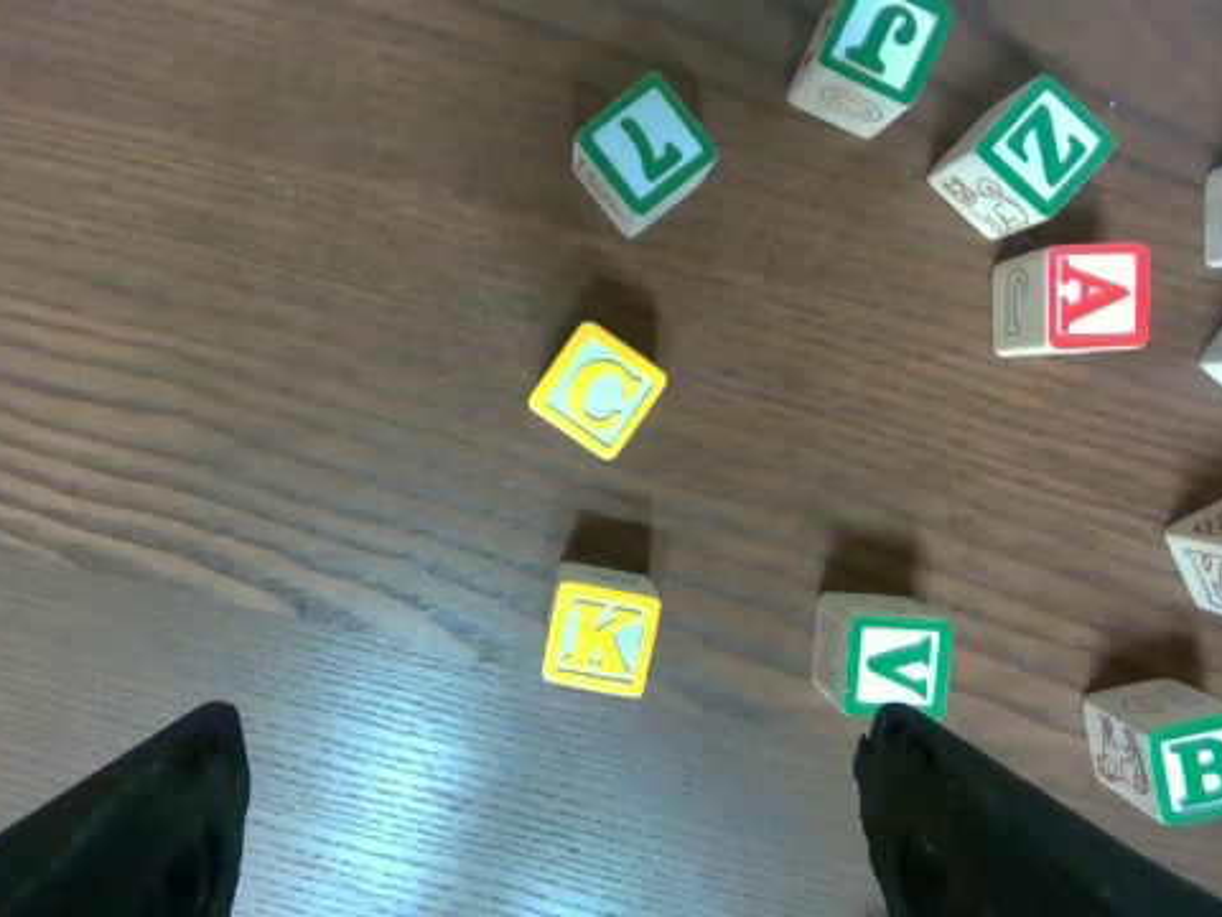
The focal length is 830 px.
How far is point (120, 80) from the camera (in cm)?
25.9
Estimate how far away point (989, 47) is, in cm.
25.7
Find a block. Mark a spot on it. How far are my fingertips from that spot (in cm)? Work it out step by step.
Where the fingertips would meet: pixel (538, 752), depth ≈ 9.5 cm
Block: pixel (1034, 149), depth ≈ 22.9 cm
Forward = object depth − fingertip depth = 22.9 − 9.5 = 13.4 cm
Right of the fingertips ≈ 13.8 cm
Down from the fingertips ≈ -12.1 cm
Distance = √(forward² + right² + down²) = √(13.4² + 13.8² + (-12.1)²) = 22.7 cm
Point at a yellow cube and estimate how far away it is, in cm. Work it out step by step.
Position in the image: (599, 390)
Opposite edges: (568, 433), (629, 347)
Apparent span = √((629 − 568)² + (433 − 347)²) = 105 px
True span ≈ 2.9 cm
Depth = focal length × true span / apparent span = 830 × 2.9 / 105 = 22.9 cm
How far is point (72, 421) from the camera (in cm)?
26.6
